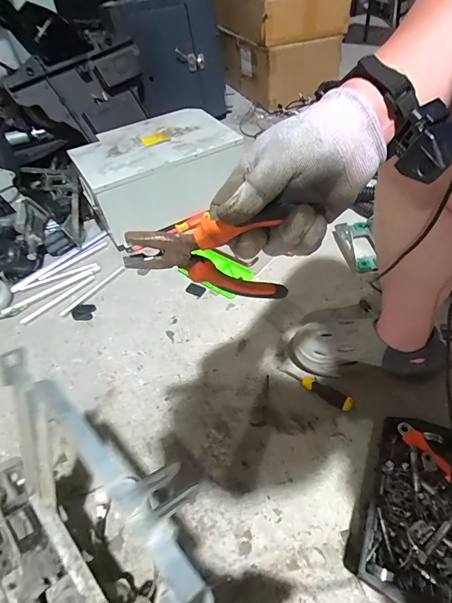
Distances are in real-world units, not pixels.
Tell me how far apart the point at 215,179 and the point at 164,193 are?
16.4cm

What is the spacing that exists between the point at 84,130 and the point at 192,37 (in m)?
0.553

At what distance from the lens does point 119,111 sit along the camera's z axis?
1.360 m

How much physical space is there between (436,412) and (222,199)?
603 millimetres

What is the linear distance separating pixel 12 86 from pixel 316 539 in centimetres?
132.5

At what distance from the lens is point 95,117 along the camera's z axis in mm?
1282

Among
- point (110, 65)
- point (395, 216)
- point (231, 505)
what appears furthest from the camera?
point (110, 65)

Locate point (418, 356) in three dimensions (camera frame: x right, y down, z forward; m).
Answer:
(0.368, 0.105, 0.672)

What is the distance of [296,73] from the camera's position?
4.865 ft

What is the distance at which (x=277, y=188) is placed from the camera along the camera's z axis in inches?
10.09

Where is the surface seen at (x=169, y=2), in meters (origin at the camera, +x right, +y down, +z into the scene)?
(-0.187, -1.021, 1.292)

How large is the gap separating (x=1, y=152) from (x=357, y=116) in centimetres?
113.8

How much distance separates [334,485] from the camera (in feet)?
2.022

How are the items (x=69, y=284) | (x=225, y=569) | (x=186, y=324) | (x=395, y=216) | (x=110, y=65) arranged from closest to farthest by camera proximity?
1. (x=395, y=216)
2. (x=225, y=569)
3. (x=186, y=324)
4. (x=69, y=284)
5. (x=110, y=65)

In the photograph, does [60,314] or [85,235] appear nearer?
[60,314]

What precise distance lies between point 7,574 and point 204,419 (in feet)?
1.161

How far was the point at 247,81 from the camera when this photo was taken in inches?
65.03

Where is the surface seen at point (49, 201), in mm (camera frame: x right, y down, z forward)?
(-516, -294, 1140)

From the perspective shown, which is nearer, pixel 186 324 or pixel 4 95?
pixel 186 324

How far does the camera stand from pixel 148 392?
2.567 ft

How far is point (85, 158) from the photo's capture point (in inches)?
40.81

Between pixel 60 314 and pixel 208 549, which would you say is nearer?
pixel 208 549

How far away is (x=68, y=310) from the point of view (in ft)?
3.101
